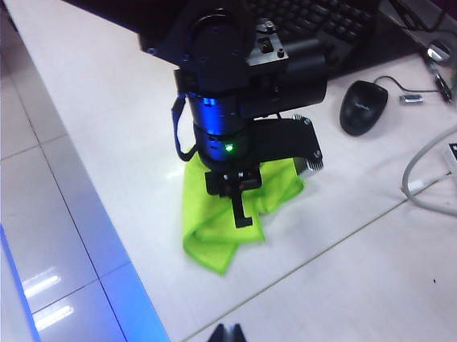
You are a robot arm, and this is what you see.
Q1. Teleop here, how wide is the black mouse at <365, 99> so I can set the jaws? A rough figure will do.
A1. 6 centimeters.

